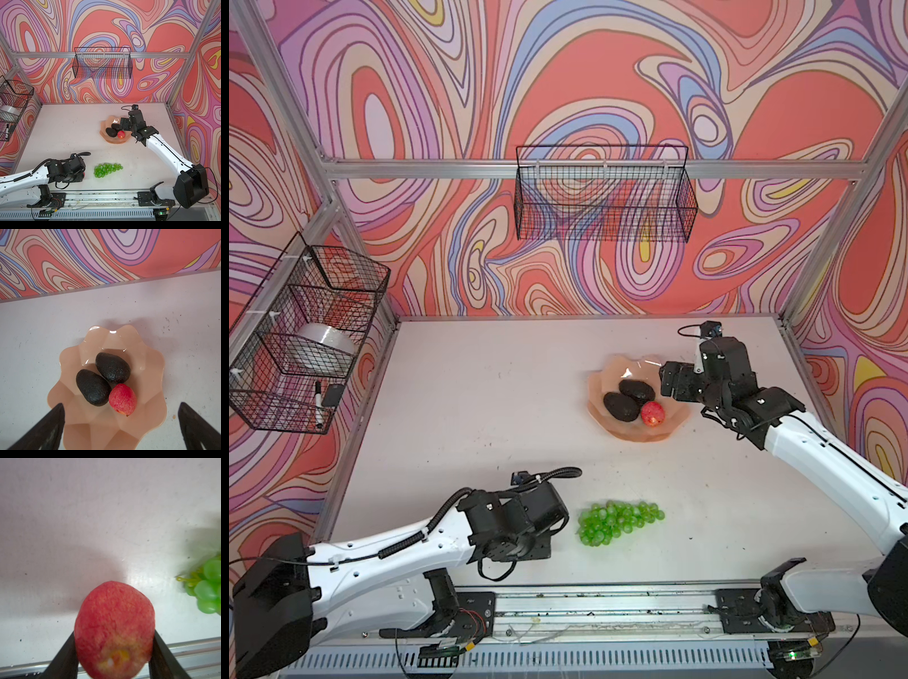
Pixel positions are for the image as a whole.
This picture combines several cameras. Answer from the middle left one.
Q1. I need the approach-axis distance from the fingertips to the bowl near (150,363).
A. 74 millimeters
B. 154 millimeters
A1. B

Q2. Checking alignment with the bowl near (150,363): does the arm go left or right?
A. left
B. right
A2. B

